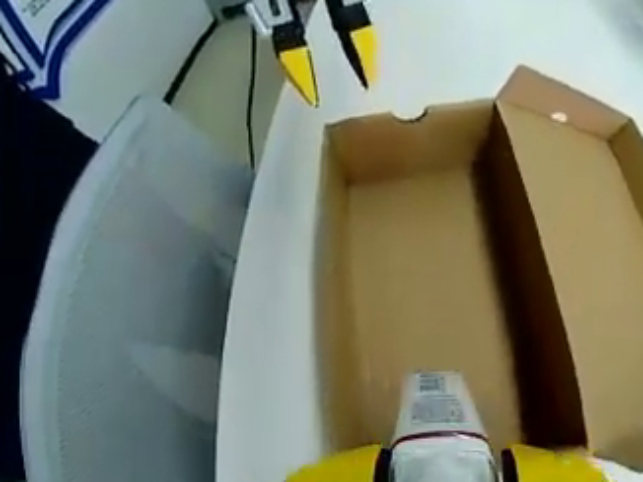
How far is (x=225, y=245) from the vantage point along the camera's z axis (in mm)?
478

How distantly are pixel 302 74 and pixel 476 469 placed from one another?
0.917ft

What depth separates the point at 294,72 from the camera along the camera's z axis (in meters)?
0.291

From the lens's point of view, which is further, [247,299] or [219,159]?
[219,159]

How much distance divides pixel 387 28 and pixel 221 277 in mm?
424

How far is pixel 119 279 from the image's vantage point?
370 mm

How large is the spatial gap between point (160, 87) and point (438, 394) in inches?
86.88

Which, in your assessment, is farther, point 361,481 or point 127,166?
point 127,166

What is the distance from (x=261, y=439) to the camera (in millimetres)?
334

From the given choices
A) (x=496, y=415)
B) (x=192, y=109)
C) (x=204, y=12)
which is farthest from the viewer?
(x=204, y=12)

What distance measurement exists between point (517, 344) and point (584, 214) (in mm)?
120

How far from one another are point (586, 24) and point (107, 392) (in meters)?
0.753

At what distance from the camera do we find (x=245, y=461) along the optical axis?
32.9 centimetres

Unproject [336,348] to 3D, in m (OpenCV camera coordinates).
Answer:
(0.008, 0.073, 0.281)

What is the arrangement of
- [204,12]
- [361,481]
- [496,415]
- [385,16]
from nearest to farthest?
[361,481]
[496,415]
[385,16]
[204,12]

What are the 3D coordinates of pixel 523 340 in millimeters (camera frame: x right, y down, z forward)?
(160, 81, 298)

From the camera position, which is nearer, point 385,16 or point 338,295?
point 338,295

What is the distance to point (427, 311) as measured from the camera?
13.34 inches

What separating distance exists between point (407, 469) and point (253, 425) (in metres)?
0.289

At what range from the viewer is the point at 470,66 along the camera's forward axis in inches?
18.88

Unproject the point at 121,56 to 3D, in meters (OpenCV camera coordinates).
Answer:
(-0.976, -0.822, 1.622)

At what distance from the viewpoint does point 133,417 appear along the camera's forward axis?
318mm

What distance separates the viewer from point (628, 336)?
8.90 inches
